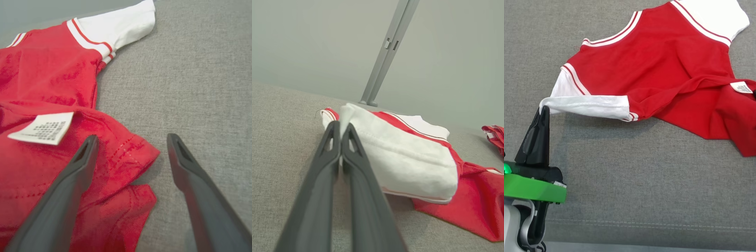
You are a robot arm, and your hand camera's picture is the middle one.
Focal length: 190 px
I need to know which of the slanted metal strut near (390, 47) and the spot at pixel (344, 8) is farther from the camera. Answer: slanted metal strut near (390, 47)
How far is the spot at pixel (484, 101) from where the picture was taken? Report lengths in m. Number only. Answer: 1.003
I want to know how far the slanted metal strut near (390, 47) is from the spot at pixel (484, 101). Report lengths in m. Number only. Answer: 0.555
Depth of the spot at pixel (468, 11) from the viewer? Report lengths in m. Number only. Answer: 0.721
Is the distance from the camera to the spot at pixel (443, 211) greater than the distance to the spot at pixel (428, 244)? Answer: Yes.
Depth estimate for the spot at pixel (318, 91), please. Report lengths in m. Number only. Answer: 0.707
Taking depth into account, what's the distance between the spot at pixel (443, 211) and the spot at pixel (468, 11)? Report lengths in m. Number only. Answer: 0.720
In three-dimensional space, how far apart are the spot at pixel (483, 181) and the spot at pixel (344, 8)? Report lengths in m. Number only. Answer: 0.576
